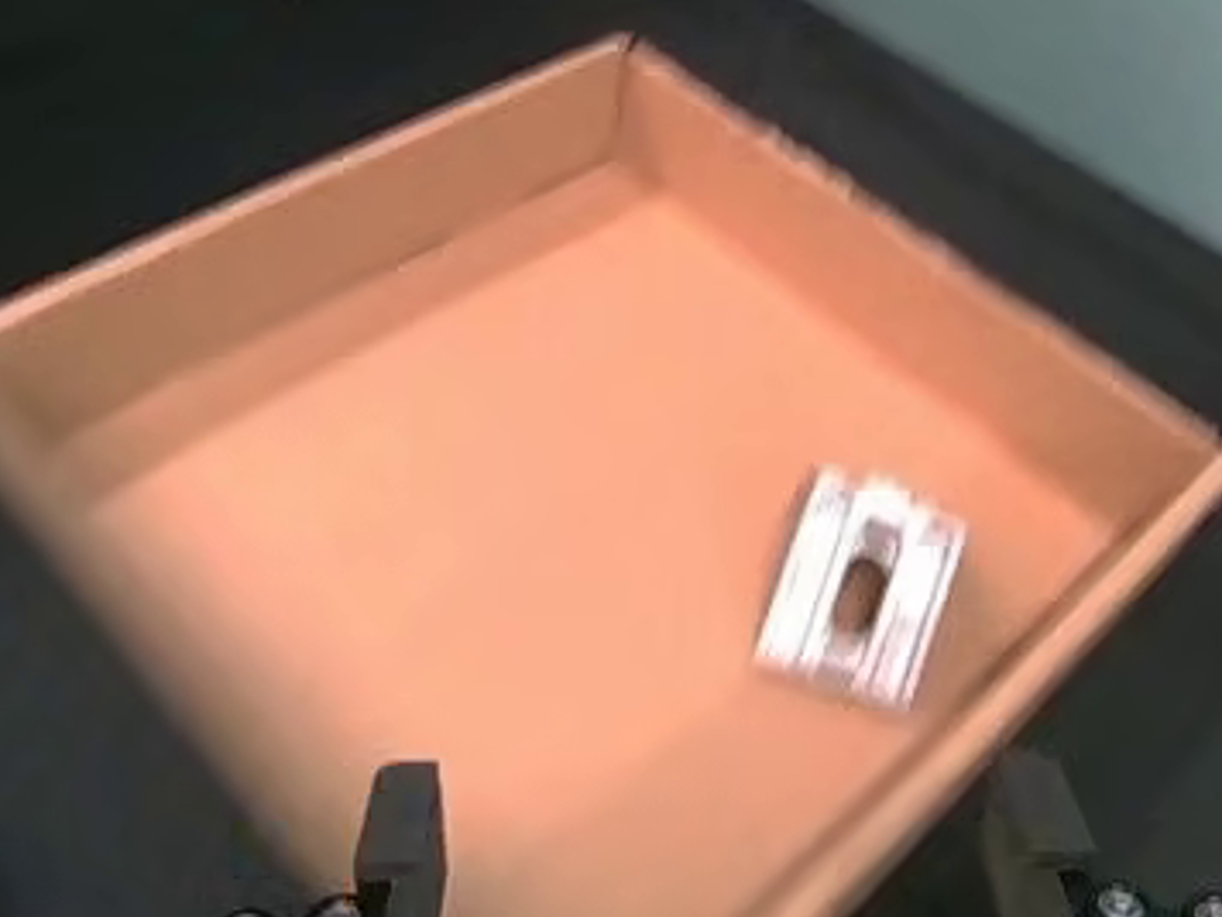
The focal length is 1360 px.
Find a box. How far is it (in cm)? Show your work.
Location: (423, 448)
Opposite edges: (228, 775), (907, 228)
Size in pixels = sqrt((907 - 228)^2 + (775 - 228)^2) = 872 px
Physical size ≈ 20.6 cm
Depth = focal length * physical size / size in pixels = 1360 * 20.6 / 872 = 32.1 cm
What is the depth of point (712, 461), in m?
0.332
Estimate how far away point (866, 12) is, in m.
0.837
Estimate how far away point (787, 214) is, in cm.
37.0
